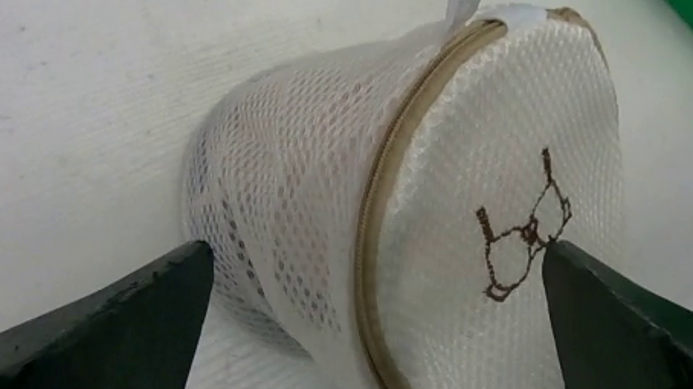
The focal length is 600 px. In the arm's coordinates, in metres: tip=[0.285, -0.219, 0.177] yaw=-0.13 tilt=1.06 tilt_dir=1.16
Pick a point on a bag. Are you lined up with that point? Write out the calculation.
Bag: at (302, 205)
Going straight down, the gripper lands at: (365, 245)
Gap right in the image ≈ -0.009 m
Gap up in the image ≈ 0.012 m
Image right, in the arm's axes = (cos(yaw), sin(yaw)) = (cos(-0.13), sin(-0.13)) = (0.992, -0.130)
Image up, in the arm's axes = (-sin(yaw), cos(yaw)) = (0.130, 0.992)
Move = gap right · image right + gap up · image up = -0.009 · (0.992, -0.130) + 0.012 · (0.130, 0.992) = (-0.007, 0.013) m
Goal = tip + move = (0.285, -0.219) + (-0.007, 0.013) = (0.278, -0.206) m
Length of the move = √((-0.007)² + 0.013²) = 0.015 m
Lined up (within 0.02 m)? 0.015 < 0.02, so yes
